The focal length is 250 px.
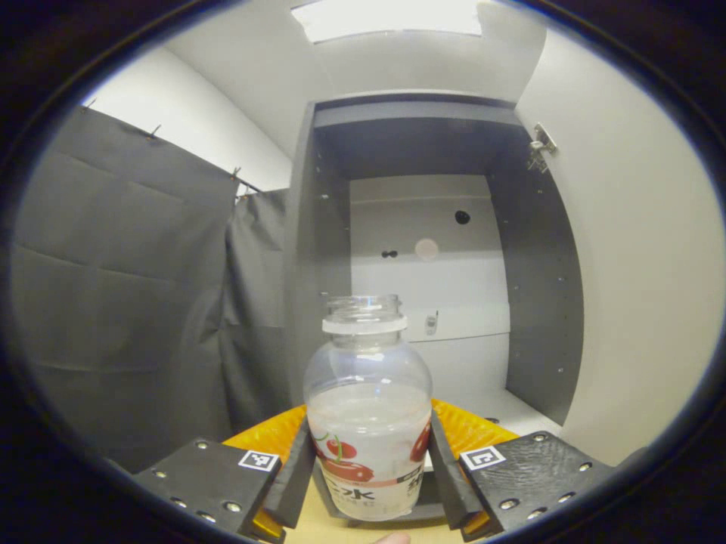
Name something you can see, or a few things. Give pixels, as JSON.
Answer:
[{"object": "open door", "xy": [635, 249]}, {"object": "bottle", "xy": [367, 412]}, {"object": "cabinet", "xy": [434, 264]}]

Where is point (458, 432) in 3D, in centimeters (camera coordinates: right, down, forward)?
(4.6, 8.7, 8.5)

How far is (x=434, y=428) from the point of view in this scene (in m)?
0.09

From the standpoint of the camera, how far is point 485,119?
214mm

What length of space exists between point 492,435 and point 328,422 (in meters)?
0.08

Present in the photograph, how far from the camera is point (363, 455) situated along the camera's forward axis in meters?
0.07

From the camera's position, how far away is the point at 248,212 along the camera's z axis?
0.58 m

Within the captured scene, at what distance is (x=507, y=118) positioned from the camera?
21.1 centimetres

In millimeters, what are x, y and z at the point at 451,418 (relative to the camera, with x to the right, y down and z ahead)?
(47, 88, 100)

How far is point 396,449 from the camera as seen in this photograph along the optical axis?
0.07m

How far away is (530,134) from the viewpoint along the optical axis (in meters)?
0.20

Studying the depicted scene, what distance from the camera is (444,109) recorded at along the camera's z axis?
0.741 feet
